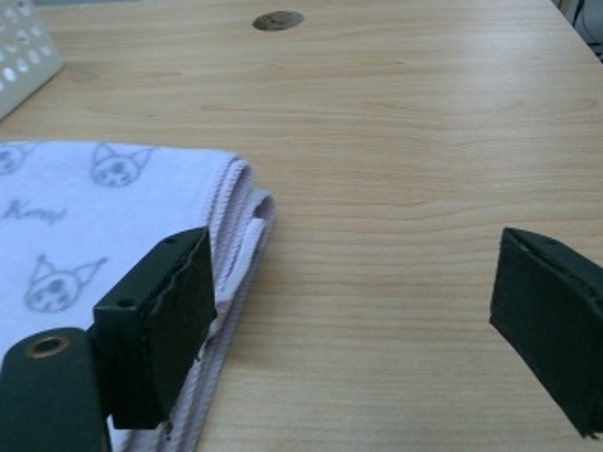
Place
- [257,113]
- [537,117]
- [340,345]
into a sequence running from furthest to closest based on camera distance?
1. [257,113]
2. [537,117]
3. [340,345]

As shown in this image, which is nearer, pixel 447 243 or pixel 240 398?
pixel 240 398

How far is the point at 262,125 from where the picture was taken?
26.1 centimetres

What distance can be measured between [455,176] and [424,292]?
7.6cm

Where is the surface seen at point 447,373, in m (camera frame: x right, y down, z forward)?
(0.051, 0.051, 0.140)

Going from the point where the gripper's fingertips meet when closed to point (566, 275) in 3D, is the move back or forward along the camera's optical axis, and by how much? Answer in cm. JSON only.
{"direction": "back", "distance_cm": 3.9}

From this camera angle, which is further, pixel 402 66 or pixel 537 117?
pixel 402 66

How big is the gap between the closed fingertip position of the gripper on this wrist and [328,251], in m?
0.072

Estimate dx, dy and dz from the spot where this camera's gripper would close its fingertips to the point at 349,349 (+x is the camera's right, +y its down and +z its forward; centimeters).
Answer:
(0.5, 3.7, 3.8)

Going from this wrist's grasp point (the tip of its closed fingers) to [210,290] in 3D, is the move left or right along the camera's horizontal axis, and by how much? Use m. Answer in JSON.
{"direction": "left", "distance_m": 0.035}

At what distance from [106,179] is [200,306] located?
115 millimetres

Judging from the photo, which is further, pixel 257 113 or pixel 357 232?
pixel 257 113

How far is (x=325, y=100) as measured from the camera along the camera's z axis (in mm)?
276

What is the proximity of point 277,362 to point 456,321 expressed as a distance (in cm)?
6.9

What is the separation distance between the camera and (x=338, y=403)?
0.137 metres

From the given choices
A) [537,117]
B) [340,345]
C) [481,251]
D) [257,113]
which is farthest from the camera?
[257,113]

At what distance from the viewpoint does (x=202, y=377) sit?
0.142m

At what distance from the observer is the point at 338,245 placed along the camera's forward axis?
0.186 metres

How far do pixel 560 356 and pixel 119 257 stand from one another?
146 mm

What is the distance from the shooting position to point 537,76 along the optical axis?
269 mm

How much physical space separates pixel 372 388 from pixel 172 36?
36.8 centimetres

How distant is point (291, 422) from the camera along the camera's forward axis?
0.441ft

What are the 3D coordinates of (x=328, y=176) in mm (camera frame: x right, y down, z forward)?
(15, -27, 220)

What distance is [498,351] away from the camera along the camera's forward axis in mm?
143

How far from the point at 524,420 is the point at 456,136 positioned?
0.515 feet

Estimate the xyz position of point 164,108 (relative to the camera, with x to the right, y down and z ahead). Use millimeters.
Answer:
(-96, -83, 291)

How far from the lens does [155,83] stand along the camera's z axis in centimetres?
32.0
